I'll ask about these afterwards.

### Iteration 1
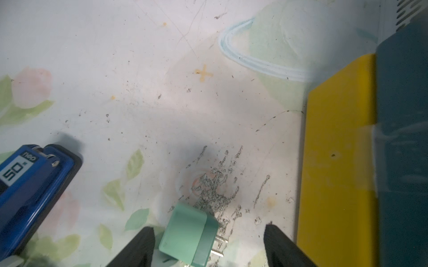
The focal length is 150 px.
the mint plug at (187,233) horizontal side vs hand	left

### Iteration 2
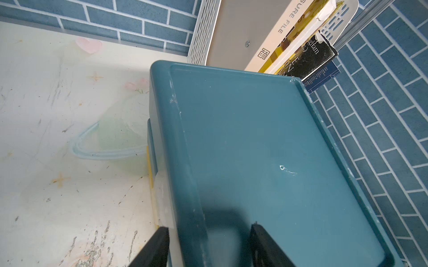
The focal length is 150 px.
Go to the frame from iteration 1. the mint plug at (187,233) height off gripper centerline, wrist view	1.7 in down
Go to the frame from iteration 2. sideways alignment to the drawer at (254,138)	1.5 in to the right
